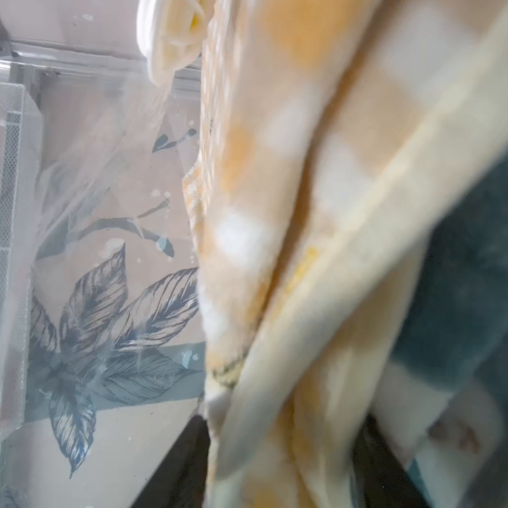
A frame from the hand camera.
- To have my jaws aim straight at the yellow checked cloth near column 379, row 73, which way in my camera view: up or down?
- It has to go up to point at the yellow checked cloth near column 379, row 73.
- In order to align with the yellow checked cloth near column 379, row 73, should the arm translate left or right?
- Going by the photo, right.
